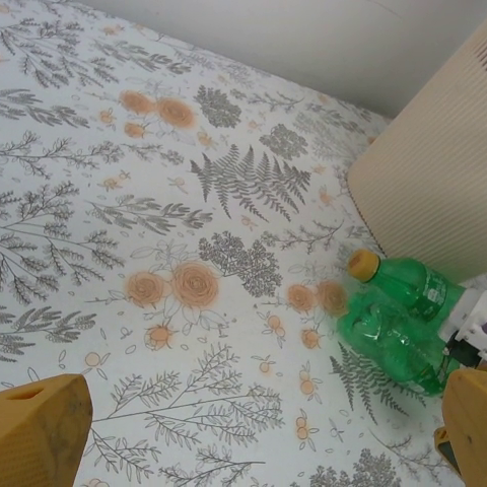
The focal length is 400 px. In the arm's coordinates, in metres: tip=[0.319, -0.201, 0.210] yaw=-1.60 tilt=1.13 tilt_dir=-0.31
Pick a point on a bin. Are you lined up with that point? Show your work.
Bin: at (486, 152)
Where the gripper would land if lowered vertically: (99, 471)
Offset right in the image ≈ 0.251 m
Offset up in the image ≈ 0.247 m
Image right, in the arm's axes = (cos(yaw), sin(yaw)) = (cos(-1.60), sin(-1.60)) = (-0.029, -1.000)
Image up, in the arm's axes = (-sin(yaw), cos(yaw)) = (1.000, -0.029)
Move = offset right × image right + offset up × image up = 0.251 × (-0.029, -1.000) + 0.247 × (1.000, -0.029) = (0.240, -0.258) m
Goal = tip + move = (0.319, -0.201) + (0.240, -0.258) = (0.559, -0.459) m
Distance to move = √(0.240² + (-0.258)²) = 0.352 m
Lined up (within 0.02 m)? 0.352 ≥ 0.02, so no
